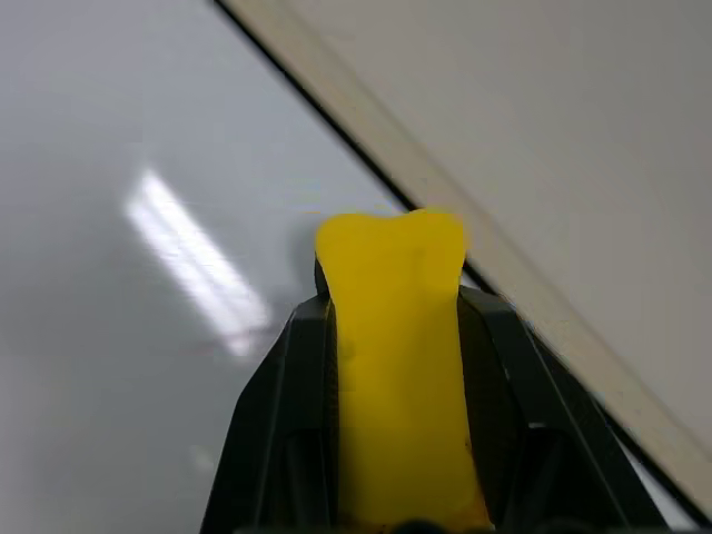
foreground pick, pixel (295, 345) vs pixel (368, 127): Pixel (295, 345)
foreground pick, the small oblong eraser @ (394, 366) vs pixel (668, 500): The small oblong eraser @ (394, 366)
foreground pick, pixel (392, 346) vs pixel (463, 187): Pixel (392, 346)
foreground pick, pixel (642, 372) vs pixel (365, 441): Pixel (365, 441)
